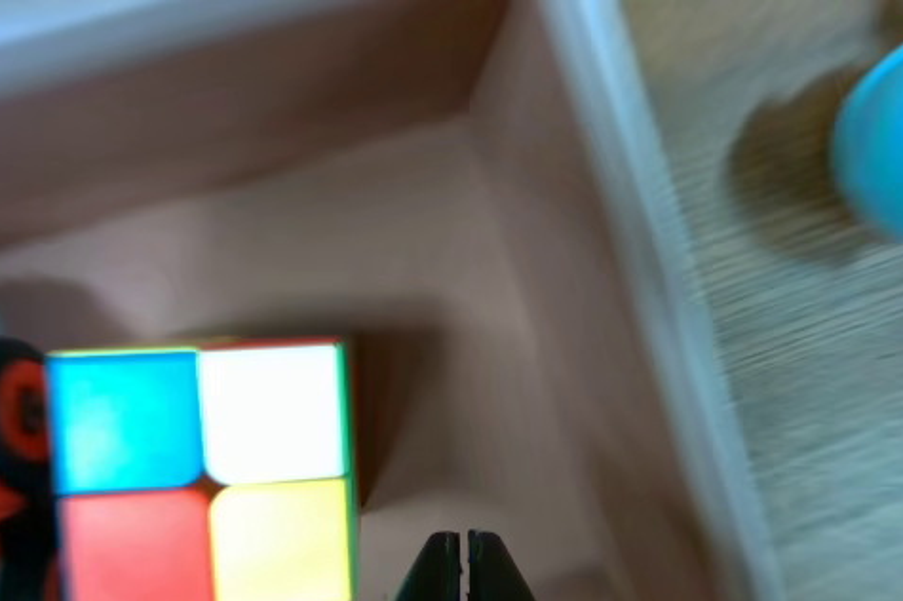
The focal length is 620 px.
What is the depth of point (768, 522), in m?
0.178
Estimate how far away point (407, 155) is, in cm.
15.7
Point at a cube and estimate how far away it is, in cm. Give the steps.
Pixel: (200, 430)
Edges: (58, 493), (354, 474)
Size in pixels = sqrt((354 - 58)**2 + (493 - 474)**2) = 297 px
Real size ~ 4.5 cm
Depth = focal length * real size / size in pixels = 620 * 4.5 / 297 = 9.4 cm
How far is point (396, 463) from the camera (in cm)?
16.2
